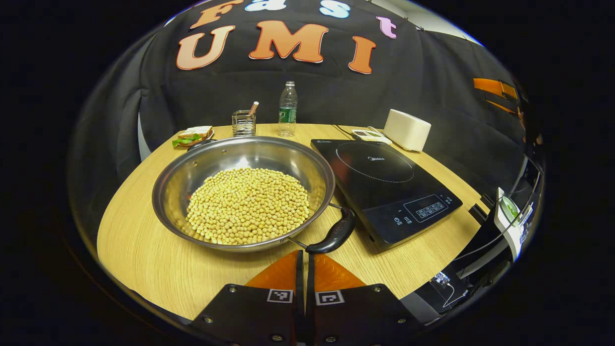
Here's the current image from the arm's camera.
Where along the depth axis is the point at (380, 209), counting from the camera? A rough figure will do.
22cm

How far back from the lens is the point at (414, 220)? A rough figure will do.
20cm

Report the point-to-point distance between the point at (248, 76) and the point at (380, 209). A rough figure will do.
83cm

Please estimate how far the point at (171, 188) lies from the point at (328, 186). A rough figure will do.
26cm

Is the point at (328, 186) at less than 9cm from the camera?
no

